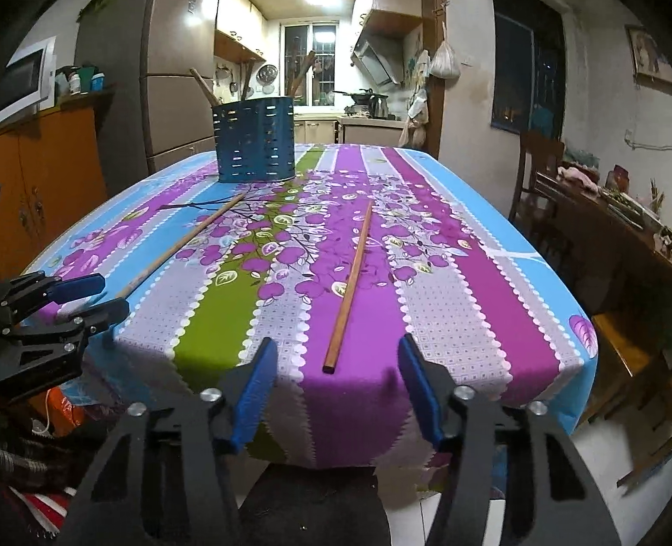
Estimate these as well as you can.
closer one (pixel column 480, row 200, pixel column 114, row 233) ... pixel column 114, row 233
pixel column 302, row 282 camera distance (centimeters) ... 19
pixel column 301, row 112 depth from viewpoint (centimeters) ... 303
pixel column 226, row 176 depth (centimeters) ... 42
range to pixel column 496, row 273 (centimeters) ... 21
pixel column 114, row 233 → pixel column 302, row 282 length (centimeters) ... 31
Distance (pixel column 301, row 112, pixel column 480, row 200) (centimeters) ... 339
